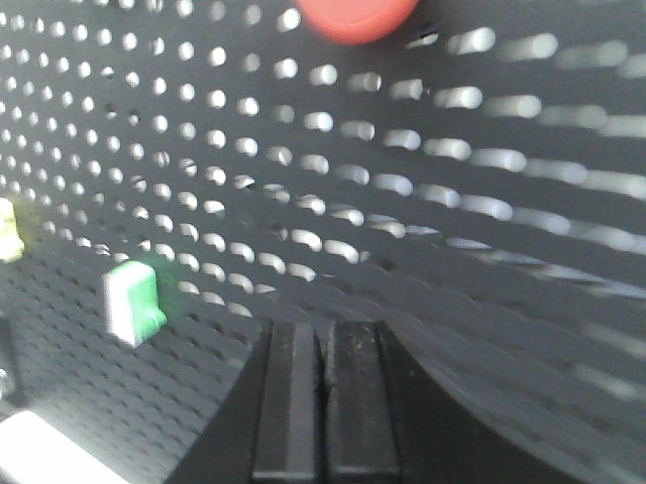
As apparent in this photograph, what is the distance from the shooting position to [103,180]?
0.263 metres

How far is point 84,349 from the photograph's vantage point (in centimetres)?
32.6

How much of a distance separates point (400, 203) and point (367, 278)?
35mm

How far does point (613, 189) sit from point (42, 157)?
281 millimetres

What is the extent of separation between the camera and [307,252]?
0.212 m

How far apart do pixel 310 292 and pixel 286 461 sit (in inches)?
5.74

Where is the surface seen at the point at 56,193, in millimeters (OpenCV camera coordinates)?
(-153, -19, 289)

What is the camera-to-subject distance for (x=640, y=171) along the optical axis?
149mm

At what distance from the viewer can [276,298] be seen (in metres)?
0.227

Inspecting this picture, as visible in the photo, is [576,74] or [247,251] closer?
[576,74]

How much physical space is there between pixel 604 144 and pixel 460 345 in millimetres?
86

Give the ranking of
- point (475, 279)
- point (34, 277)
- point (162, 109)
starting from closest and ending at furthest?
point (475, 279), point (162, 109), point (34, 277)

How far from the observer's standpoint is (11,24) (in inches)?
10.43

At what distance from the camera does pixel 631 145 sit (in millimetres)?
148

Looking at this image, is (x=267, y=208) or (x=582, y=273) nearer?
(x=582, y=273)

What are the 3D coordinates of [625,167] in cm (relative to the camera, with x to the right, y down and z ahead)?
(9.0, -1.7, 15.0)

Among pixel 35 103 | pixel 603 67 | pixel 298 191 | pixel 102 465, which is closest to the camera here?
pixel 603 67

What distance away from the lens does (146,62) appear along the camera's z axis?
0.732 ft

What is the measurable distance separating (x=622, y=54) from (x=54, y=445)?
0.436 meters

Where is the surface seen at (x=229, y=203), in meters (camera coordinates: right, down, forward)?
(-0.042, -0.010, 0.224)

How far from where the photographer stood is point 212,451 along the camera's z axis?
72 mm

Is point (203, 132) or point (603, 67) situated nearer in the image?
point (603, 67)

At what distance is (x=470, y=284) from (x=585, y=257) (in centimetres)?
3.9
